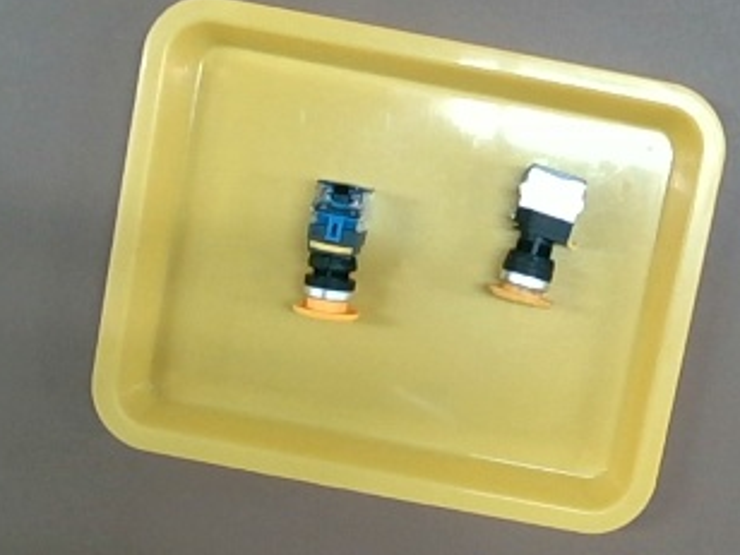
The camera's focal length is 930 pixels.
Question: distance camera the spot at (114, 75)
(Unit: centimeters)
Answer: 56.8 cm

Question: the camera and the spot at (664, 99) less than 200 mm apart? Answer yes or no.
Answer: no

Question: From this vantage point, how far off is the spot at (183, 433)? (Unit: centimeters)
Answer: 56.0 cm

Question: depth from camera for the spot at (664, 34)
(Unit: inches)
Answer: 20.5 in

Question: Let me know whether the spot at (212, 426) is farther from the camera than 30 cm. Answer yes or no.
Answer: yes

